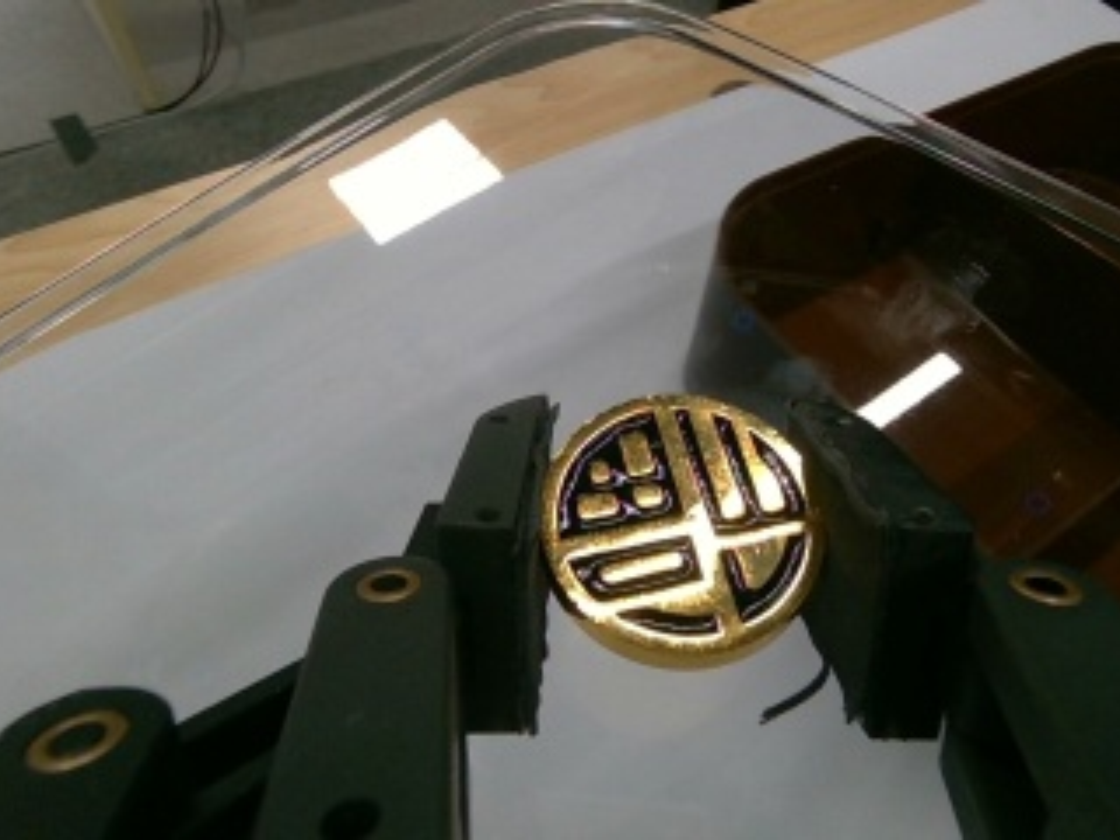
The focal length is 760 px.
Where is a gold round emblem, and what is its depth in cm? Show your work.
Position in the image: (680, 540)
Edge pixels: (552, 564), (806, 498)
Apparent span = sqrt((806 - 552)^2 + (564 - 498)^2) = 262 px
True span ≈ 3.1 cm
Depth = focal length * true span / apparent span = 760 * 3.1 / 262 = 9.0 cm
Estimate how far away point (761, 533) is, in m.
0.088
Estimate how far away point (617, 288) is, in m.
0.291
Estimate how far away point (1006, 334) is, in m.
0.287
